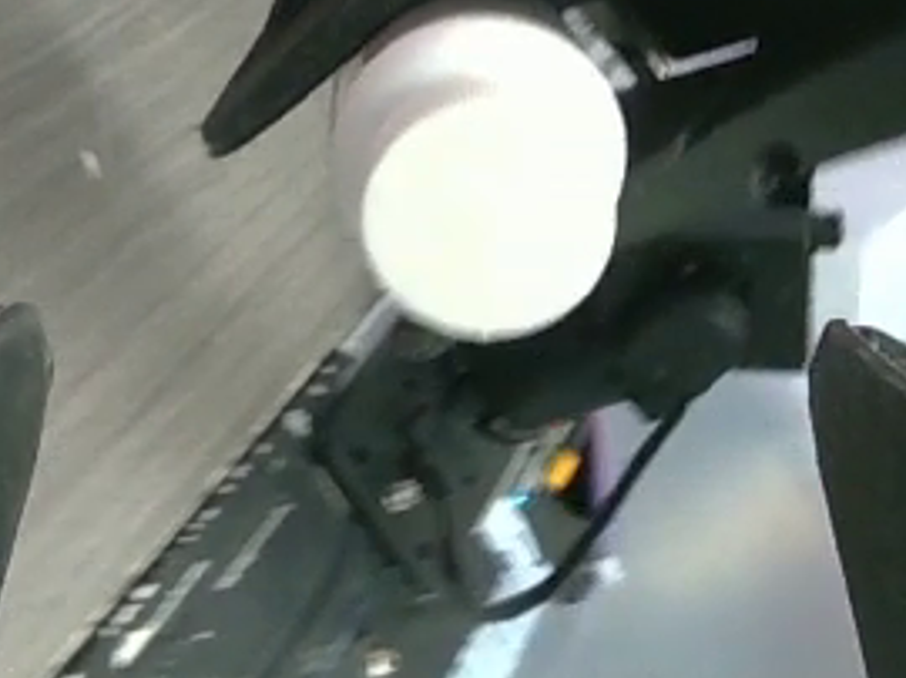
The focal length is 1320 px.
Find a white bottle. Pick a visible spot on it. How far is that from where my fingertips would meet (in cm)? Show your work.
Where the fingertips would meet: at (424, 343), depth ≈ 14.9 cm
White bottle: at (478, 122), depth ≈ 19.4 cm
Forward = object depth − fingertip depth = 19.4 − 14.9 = 4.5 cm
Right of the fingertips ≈ 0.7 cm
Down from the fingertips ≈ -2.7 cm
Straight-line distance = √(forward² + right² + down²) = √(4.5² + 0.7² + (-2.7)²) = 5.3 cm
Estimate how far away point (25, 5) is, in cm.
38.8
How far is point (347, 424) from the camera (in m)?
0.427
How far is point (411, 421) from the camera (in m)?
0.448
